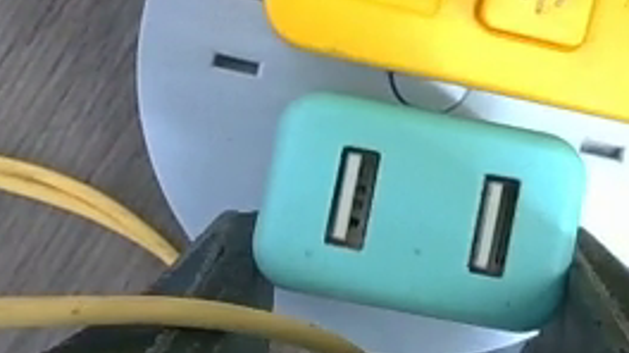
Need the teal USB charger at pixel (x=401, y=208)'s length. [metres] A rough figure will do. It measures roughly 0.04 m.
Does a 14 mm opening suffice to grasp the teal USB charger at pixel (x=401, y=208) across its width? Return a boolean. False
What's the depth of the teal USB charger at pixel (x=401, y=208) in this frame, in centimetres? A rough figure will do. Its depth is about 12 cm.
